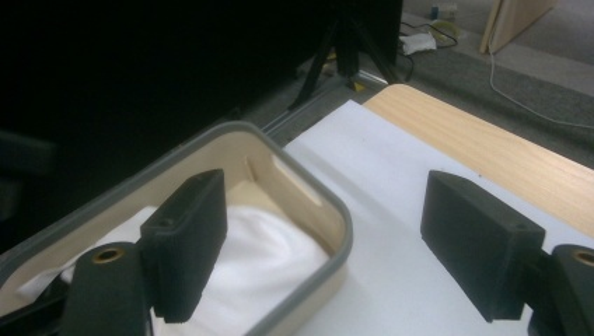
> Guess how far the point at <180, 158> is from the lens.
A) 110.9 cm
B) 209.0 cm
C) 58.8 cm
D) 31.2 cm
D)
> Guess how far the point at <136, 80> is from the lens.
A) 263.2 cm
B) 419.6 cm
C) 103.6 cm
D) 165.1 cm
C)
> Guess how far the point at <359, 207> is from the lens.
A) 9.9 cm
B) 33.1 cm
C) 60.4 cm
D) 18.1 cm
B)
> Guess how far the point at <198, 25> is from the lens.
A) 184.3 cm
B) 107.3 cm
B)
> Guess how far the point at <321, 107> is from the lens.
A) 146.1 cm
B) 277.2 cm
A)
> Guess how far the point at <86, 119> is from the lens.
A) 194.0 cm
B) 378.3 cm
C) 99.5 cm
C)
